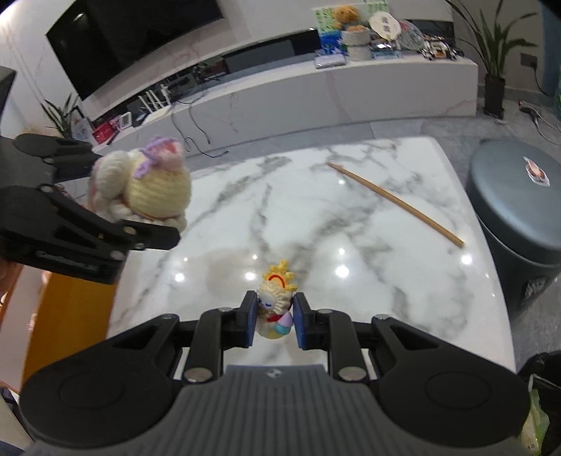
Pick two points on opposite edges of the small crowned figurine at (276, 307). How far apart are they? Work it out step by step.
Real size ~ 4.2 cm
Endpoints: (276, 265), (276, 338)
Size in pixels = 338 - 265 = 73 px
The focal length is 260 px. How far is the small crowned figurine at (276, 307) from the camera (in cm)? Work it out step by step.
Depth = focal length * real size / size in pixels = 260 * 4.2 / 73 = 15.0 cm
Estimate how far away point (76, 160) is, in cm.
15.8
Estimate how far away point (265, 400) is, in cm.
4.8
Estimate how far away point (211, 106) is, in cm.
121.6
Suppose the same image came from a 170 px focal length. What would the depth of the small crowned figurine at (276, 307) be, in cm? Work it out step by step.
Depth = focal length * real size / size in pixels = 170 * 4.2 / 73 = 9.8 cm
